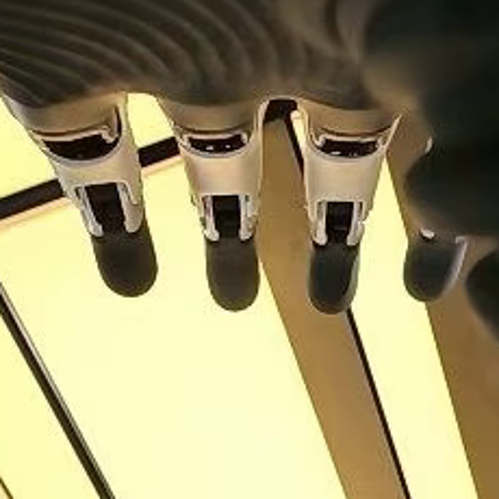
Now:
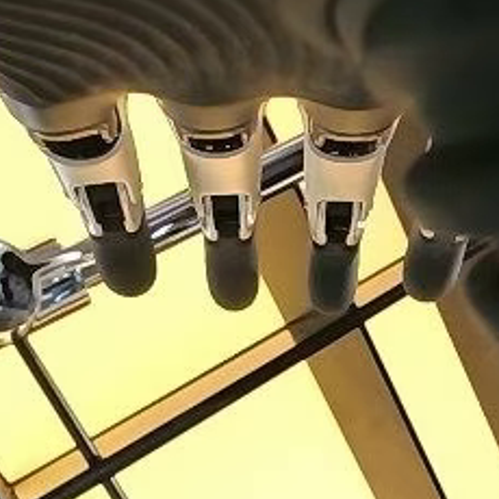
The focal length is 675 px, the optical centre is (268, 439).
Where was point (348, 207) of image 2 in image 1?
on the gripper
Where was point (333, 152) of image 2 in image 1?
on the gripper
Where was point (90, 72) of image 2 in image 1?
on the gripper
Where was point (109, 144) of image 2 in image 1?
on the gripper
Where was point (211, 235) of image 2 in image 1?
on the gripper
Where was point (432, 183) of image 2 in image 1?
on the gripper
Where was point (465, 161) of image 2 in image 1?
on the gripper
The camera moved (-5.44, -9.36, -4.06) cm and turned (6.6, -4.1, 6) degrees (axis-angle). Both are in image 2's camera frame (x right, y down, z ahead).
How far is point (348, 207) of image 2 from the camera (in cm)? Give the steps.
Match in image 1: it moves with the camera, so can't triangulate
Depth by eye ≈ 16.4 cm
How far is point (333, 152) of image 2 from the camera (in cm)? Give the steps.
Match in image 1: it moves with the camera, so can't triangulate
Depth by eye ≈ 14.6 cm
